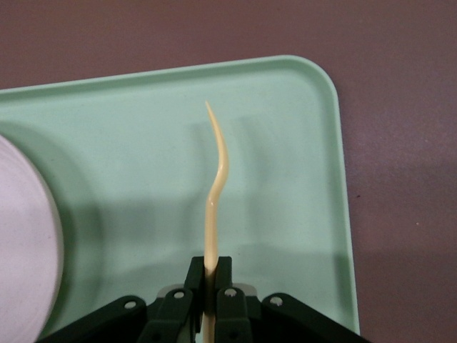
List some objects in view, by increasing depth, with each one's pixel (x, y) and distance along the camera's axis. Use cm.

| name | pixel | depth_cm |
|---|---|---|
| pale pink plate | [31, 239] | 19.6 |
| light green tray | [128, 163] | 19.9 |

